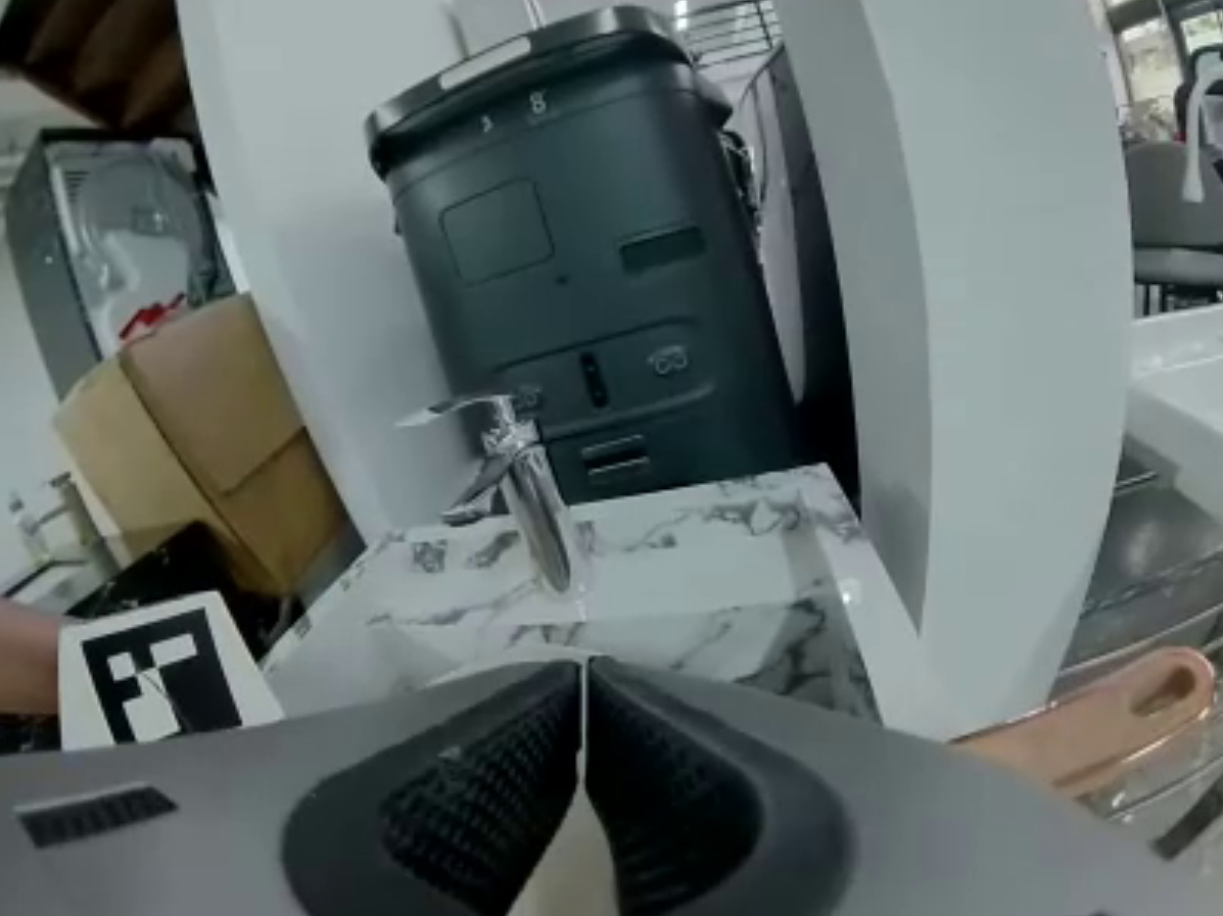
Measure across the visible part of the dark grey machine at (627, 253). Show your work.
Real size: about 53.3 cm
Edge pixels: (424, 298), (751, 226)
Size in pixels = sqrt((751 - 424)^2 + (298 - 226)^2) = 335 px
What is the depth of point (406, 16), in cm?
114.4
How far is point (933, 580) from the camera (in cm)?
37.2
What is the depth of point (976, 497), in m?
0.337
